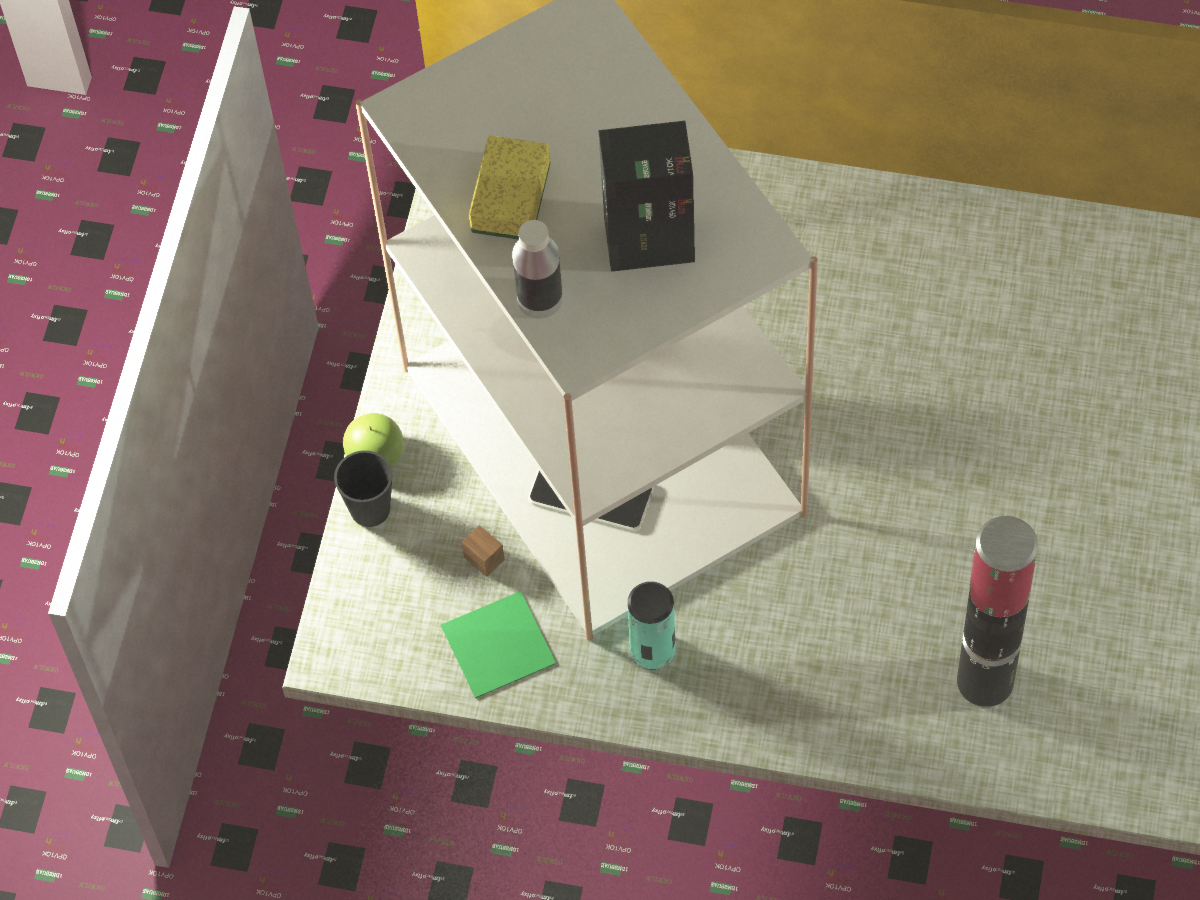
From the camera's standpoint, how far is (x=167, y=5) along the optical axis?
521.4 centimetres

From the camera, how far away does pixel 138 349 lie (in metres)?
3.999

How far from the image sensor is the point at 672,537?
13.055 feet

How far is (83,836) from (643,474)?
4.102 ft

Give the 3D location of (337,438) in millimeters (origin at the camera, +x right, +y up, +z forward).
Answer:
(-379, 17, 4841)

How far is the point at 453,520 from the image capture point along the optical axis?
4.016m

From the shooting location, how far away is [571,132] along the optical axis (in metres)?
3.574

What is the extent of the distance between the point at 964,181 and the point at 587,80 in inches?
30.33

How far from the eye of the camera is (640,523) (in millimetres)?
3981

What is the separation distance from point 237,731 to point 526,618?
820 millimetres

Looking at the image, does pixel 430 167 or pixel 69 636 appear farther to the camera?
pixel 69 636

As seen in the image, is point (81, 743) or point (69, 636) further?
point (81, 743)

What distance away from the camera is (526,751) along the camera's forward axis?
4.600 metres

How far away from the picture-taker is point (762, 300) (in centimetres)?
414.4

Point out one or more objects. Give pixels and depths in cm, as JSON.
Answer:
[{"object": "cup", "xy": [365, 486], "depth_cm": 402.3}, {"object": "can", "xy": [651, 625], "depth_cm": 380.3}]

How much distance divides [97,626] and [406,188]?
1.255 meters

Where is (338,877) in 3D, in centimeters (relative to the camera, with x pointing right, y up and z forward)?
(-35.3, -57.7, 452.3)

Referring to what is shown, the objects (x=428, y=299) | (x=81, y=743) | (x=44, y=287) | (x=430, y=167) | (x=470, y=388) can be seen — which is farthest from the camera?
(x=44, y=287)
